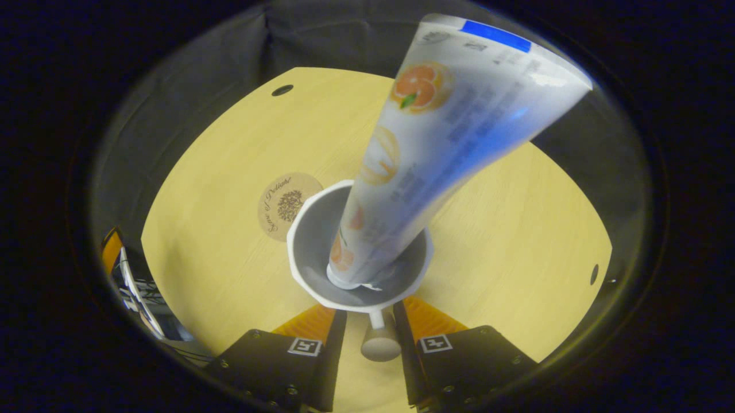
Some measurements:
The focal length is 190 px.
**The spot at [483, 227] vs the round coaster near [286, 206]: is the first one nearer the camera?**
yes

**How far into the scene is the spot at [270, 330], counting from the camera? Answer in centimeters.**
The camera is 18.2 centimeters from the spot at [270, 330].

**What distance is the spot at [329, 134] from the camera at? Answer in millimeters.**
Close to 239 millimeters.

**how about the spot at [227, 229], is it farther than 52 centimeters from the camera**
no

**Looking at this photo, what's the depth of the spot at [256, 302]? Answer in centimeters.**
Depth: 19.5 centimeters.

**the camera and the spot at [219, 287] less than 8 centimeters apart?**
no

